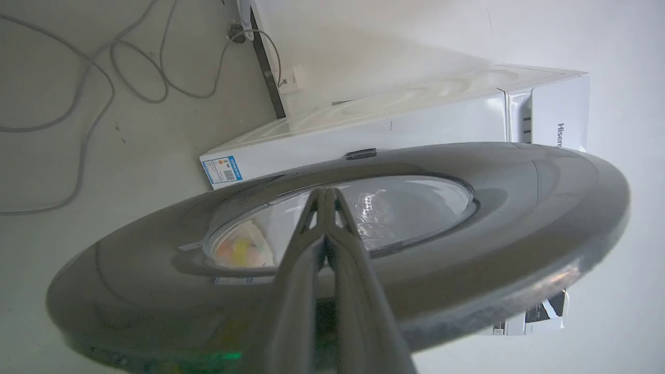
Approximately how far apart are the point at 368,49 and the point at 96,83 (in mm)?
835

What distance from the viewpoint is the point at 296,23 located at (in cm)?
101.6

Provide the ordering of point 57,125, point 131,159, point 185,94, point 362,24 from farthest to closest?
point 362,24, point 185,94, point 131,159, point 57,125

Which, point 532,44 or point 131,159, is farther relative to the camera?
point 532,44

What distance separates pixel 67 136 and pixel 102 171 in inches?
3.37

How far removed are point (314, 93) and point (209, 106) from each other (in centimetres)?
46.4

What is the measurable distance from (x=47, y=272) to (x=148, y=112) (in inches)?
14.74

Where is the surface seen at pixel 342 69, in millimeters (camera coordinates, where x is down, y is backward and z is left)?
(-451, -1020, -49)

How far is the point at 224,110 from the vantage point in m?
0.818

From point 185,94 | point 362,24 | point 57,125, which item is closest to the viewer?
point 57,125

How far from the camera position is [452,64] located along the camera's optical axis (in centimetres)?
89.1

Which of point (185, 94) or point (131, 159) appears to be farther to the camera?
point (185, 94)

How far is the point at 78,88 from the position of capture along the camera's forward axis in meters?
0.474

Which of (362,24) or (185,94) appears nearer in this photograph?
(185,94)

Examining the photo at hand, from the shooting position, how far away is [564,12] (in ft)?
2.424

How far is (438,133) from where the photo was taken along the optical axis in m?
0.505

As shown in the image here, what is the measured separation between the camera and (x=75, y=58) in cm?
47.2

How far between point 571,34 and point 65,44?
131.8cm

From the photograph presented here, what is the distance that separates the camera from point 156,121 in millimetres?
611

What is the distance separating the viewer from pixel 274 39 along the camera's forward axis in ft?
3.504

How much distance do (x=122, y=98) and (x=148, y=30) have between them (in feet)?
0.675

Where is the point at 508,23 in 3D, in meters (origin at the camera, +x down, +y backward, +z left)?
(-0.521, -0.799, -0.584)

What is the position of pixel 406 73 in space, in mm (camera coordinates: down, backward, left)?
(-407, -948, -287)
